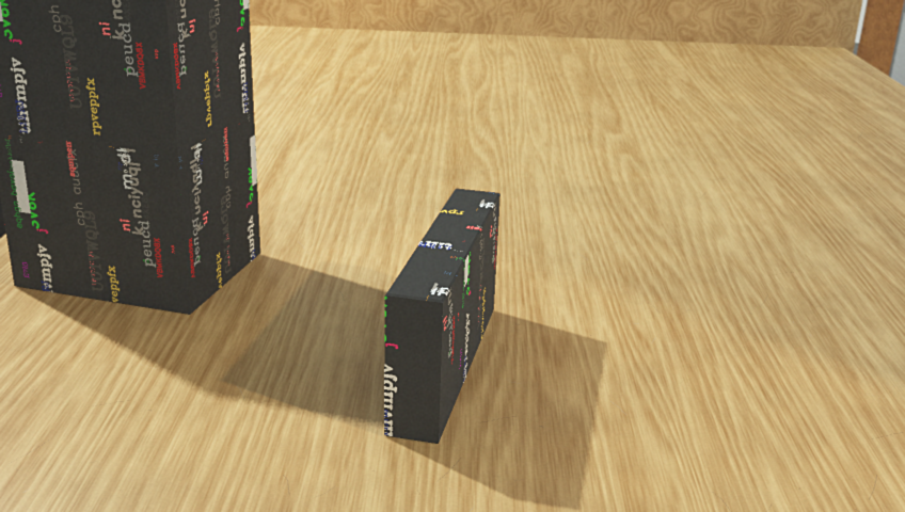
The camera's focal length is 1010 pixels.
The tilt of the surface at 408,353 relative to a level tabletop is 90°.
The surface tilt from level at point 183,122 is 90°.
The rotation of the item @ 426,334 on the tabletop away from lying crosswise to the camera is 78°.
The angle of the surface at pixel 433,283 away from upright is 90°.
